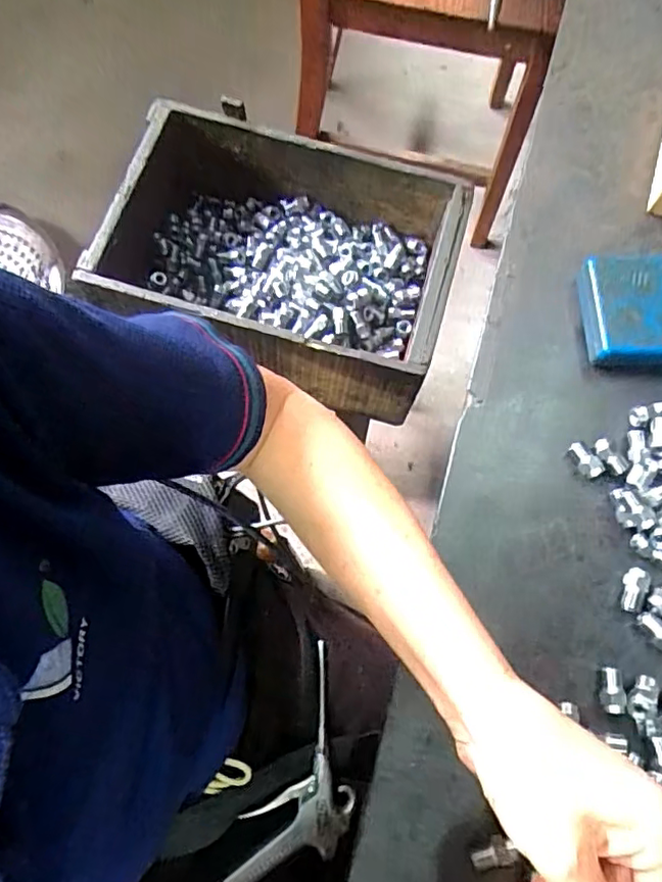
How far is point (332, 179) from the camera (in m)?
0.59
